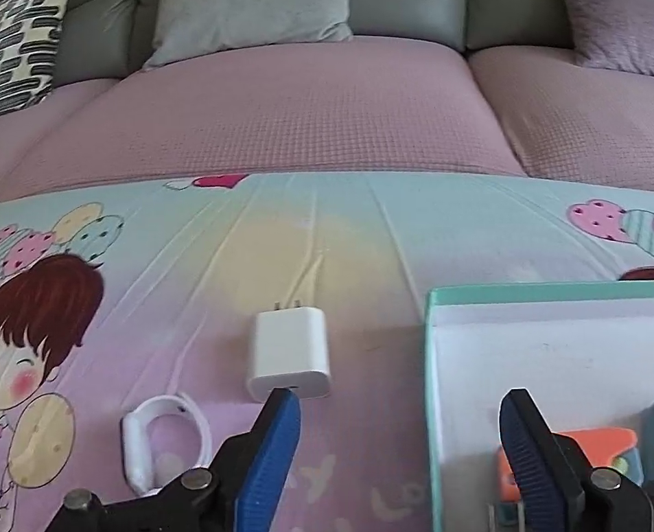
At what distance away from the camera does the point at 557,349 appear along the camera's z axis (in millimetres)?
208

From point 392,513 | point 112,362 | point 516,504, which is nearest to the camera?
point 516,504

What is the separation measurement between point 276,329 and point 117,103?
59.8cm

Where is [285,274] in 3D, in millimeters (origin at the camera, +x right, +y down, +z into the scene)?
(-28, 5, 278)

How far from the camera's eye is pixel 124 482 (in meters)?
0.187

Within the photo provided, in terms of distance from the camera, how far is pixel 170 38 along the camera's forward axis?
69.2 cm

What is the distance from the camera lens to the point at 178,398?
0.205 meters

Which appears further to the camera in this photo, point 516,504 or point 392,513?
point 392,513

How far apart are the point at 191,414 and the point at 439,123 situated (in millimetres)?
390

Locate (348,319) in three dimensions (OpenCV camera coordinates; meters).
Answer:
(0.012, 0.031, 0.247)

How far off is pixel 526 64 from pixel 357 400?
667 millimetres

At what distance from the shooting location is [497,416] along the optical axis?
0.188 meters

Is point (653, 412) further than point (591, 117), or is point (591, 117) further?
point (591, 117)

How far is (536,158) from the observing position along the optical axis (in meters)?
0.426

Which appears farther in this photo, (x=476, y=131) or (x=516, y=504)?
(x=476, y=131)

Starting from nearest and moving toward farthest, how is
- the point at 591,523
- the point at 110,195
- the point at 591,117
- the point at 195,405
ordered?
the point at 591,523
the point at 195,405
the point at 110,195
the point at 591,117

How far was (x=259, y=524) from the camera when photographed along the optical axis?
7.6cm

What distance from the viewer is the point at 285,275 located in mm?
277

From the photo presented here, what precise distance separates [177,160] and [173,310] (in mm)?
231

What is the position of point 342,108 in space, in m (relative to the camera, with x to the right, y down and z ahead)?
(0.014, -0.186, 0.474)

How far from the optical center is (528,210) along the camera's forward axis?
304 millimetres

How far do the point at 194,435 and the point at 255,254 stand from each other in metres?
0.133

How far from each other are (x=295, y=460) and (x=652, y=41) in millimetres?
893
